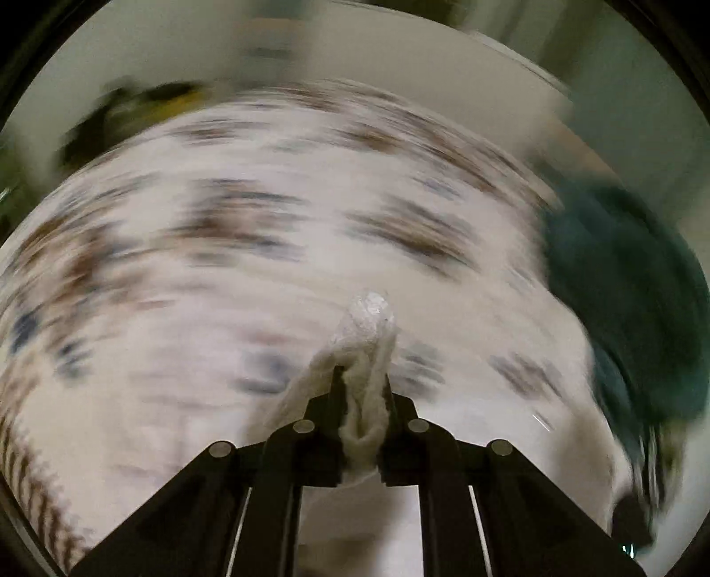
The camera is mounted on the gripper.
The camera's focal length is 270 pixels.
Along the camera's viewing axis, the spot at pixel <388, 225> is 35 centimetres out.
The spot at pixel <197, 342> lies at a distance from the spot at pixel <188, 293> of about 5 centimetres.
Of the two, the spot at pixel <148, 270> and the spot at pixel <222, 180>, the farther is the spot at pixel <222, 180>.
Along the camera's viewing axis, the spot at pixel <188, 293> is 22 centimetres out.
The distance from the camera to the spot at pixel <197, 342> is 20 centimetres.
